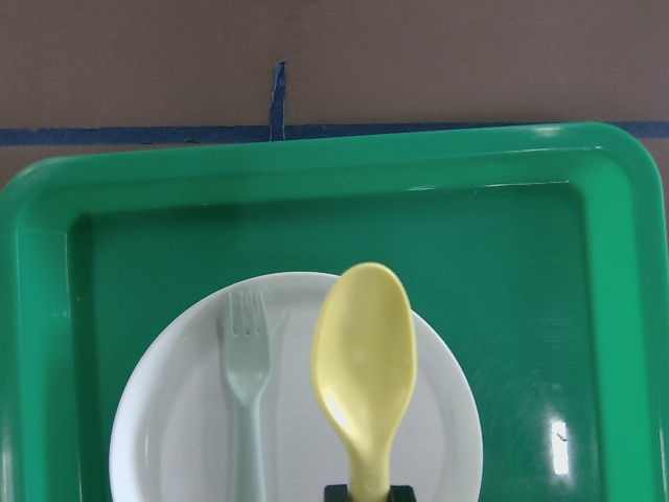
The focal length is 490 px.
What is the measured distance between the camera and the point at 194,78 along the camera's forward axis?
27.0 centimetres

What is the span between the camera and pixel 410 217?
0.266m

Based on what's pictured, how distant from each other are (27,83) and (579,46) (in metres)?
0.313

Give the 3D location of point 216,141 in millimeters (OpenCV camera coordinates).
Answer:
(-65, -62, 269)

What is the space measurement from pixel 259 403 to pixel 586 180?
20.8 centimetres

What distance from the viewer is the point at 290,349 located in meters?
0.255

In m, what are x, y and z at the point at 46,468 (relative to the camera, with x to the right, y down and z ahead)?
(-0.140, 0.104, 0.234)

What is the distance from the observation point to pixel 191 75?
270 mm

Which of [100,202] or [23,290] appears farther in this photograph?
[100,202]

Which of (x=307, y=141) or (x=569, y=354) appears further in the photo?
(x=569, y=354)

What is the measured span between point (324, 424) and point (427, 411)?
54 mm

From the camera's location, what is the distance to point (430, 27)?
273mm

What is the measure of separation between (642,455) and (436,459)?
10.2cm

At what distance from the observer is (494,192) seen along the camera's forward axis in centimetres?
26.7

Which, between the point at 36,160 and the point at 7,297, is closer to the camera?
the point at 7,297

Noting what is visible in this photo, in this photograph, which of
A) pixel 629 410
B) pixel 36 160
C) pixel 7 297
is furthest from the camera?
pixel 36 160

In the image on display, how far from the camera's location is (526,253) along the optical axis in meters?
0.266

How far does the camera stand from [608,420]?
259 millimetres

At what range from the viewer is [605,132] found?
23.9cm

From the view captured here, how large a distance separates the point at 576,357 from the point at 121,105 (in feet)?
0.935

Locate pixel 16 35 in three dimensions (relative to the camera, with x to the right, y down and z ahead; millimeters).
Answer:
(-182, -125, 275)

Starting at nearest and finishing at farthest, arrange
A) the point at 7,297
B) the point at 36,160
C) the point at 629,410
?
the point at 7,297, the point at 629,410, the point at 36,160

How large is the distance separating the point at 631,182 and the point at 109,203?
0.265m
